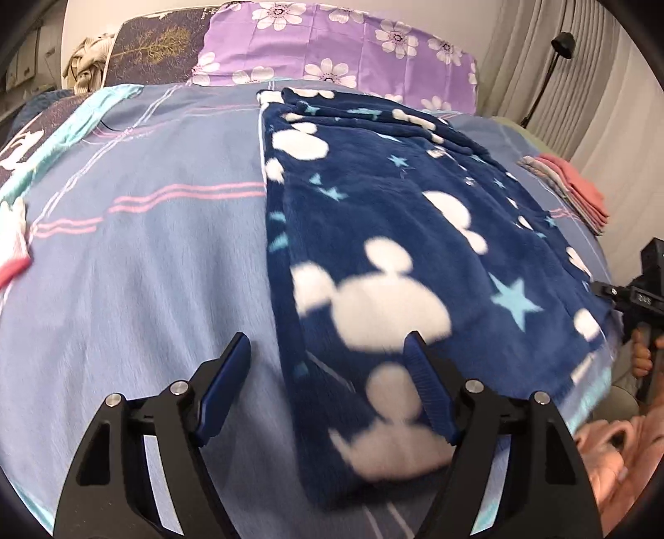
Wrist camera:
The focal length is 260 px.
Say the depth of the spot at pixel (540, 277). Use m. 0.16 metres
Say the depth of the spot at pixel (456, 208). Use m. 0.21 metres
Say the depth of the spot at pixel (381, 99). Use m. 0.40 metres
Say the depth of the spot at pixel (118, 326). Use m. 0.10 metres
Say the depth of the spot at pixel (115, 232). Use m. 0.14 metres
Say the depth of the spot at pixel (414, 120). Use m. 0.34 metres
